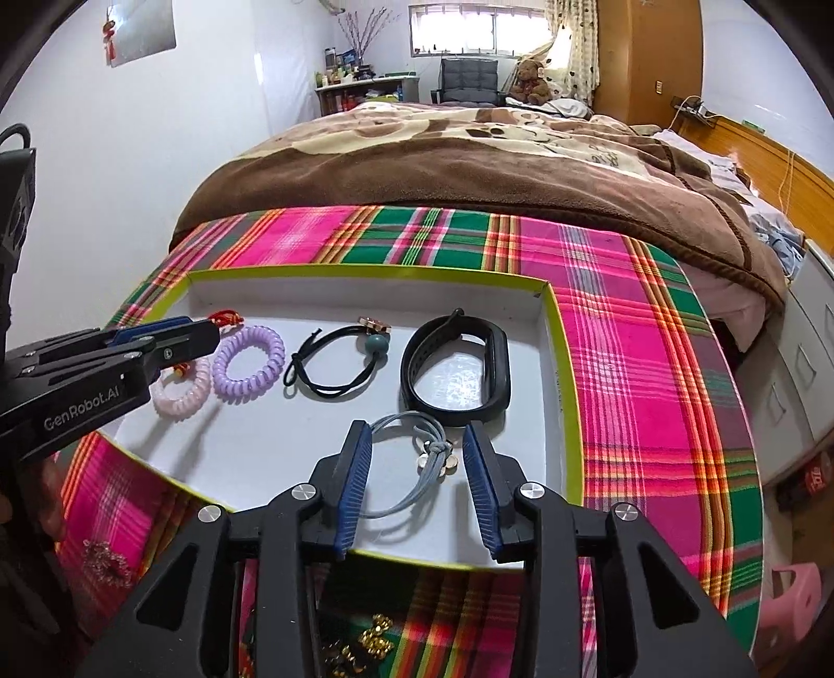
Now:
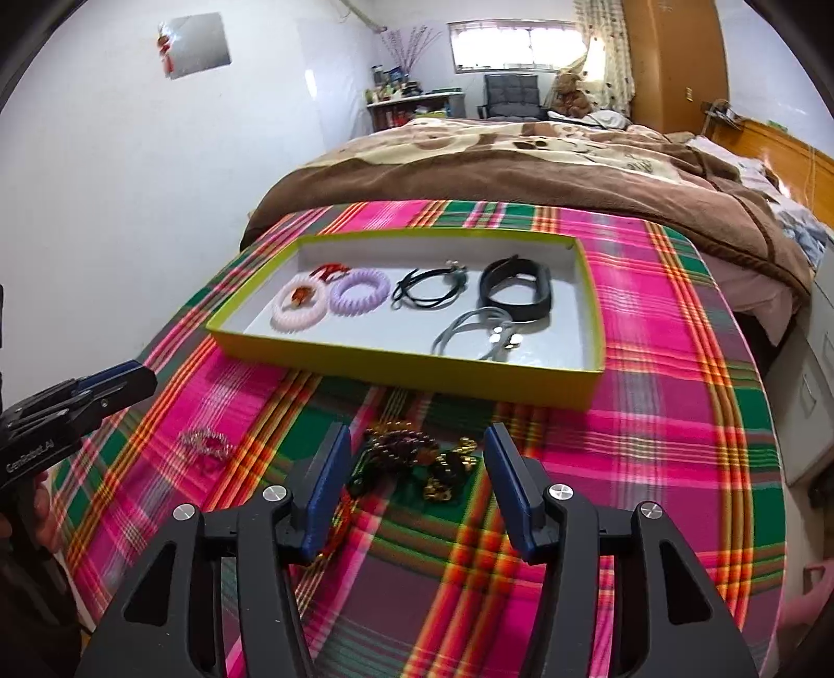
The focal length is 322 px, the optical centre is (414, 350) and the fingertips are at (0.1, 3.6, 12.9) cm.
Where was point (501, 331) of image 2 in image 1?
[432, 458]
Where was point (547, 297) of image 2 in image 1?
[501, 396]
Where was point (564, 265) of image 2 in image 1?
[527, 316]
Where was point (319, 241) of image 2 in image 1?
[211, 279]
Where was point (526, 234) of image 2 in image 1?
[475, 275]
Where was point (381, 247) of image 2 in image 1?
[282, 290]
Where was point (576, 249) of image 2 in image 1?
[546, 297]
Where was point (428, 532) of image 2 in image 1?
out of view
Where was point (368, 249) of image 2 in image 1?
[266, 291]
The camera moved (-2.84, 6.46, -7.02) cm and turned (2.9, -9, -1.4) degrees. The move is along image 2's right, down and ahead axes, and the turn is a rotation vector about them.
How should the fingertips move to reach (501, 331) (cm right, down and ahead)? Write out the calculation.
Match in image 1: (432, 458)
Lens distortion: small
With the camera's turn undone = (432, 458) rotated by (-2.9, 9, 1.4) degrees = (481, 480)
Parallax in y = 480 - 331 = 149 px
Pixels from centre = 480 - 350 = 130 px
Depth = (focal length · move down - pixels from centre · move ahead) / parallax = (322 · 6.46 - 130 · (-7.02)) / 149 = (2080.12 - (-912.6)) / 149 = 2992.72 / 149 = 20.1 cm
Right of the camera ≈ 5.6 cm
Down from the camera ≈ -1.2 cm
From the fingertips = (right, down, depth) - fingertips = (5.6, -1.2, 20.1) - (0.1, 3.6, 12.9) = (5.5, -4.8, 7.2) cm
Between the fingers? no
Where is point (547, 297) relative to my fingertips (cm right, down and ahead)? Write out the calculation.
Match in image 1: (501, 396)
Lens distortion: small
With the camera's turn undone = (501, 396) rotated by (-2.9, 9, 1.4) degrees = (558, 419)
Parallax in y = 419 - 297 = 122 px
Pixels from centre = 419 - 350 = 69 px
Depth = (focal length · move down - pixels from centre · move ahead) / parallax = (322 · 6.46 - 69 · (-7.02)) / 122 = (2080.12 - (-484.38)) / 122 = 2564.5 / 122 = 21.0 cm
Right of the camera ≈ 9.3 cm
Down from the camera ≈ -3.7 cm
From the fingertips = (right, down, depth) - fingertips = (9.3, -3.7, 21.0) - (0.1, 3.6, 12.9) = (9.2, -7.3, 8.1) cm
Between the fingers? no
